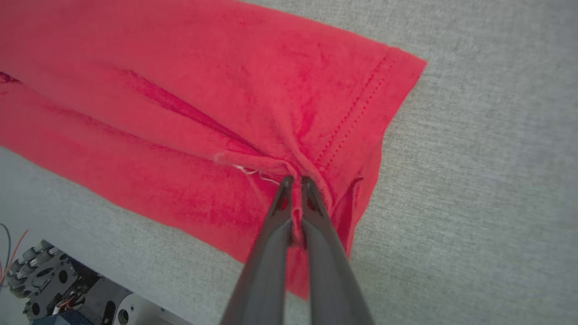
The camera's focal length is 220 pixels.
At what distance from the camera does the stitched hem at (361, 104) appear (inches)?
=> 4.2 in
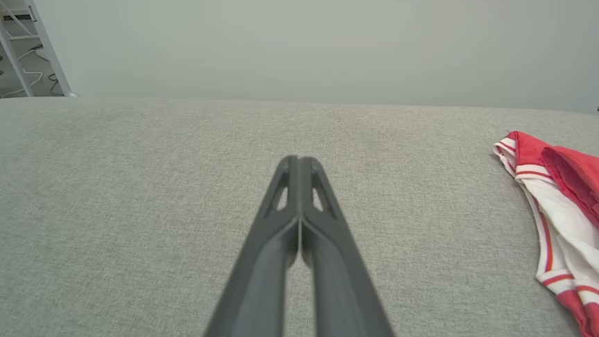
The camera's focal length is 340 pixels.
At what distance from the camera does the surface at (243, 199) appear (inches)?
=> 12.0 in
